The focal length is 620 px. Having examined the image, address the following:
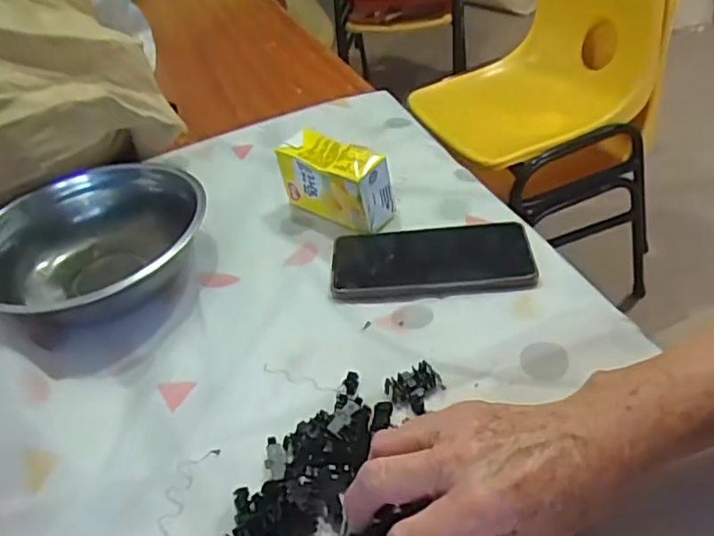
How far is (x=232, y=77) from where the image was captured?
0.904 metres

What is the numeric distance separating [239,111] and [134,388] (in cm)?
45.7

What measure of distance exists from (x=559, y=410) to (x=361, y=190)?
0.285 metres

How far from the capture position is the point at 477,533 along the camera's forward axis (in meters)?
0.290

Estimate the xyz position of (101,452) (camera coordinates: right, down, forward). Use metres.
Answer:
(-0.167, 0.120, 0.404)

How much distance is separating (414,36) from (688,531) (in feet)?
6.013

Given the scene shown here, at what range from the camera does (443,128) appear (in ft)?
3.933

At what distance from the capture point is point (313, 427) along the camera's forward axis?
0.405 m

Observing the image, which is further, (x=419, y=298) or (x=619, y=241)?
(x=619, y=241)

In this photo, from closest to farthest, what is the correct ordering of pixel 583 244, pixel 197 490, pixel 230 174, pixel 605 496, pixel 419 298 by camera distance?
1. pixel 605 496
2. pixel 197 490
3. pixel 419 298
4. pixel 230 174
5. pixel 583 244

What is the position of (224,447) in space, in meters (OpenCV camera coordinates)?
(-0.086, 0.117, 0.404)

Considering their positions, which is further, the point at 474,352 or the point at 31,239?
the point at 31,239

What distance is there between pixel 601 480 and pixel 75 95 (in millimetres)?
559

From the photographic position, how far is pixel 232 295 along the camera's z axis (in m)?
0.509

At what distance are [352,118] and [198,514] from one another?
484mm

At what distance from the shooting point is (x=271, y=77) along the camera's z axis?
34.89 inches

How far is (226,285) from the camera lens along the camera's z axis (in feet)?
1.700

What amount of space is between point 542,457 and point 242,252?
33.7 centimetres

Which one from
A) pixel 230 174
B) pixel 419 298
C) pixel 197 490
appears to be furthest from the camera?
pixel 230 174

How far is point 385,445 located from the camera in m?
0.328

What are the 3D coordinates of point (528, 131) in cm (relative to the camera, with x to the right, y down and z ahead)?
(33.7, -26.8, 122.0)

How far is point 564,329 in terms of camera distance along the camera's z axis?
1.433 feet

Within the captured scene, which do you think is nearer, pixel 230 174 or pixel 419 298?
pixel 419 298
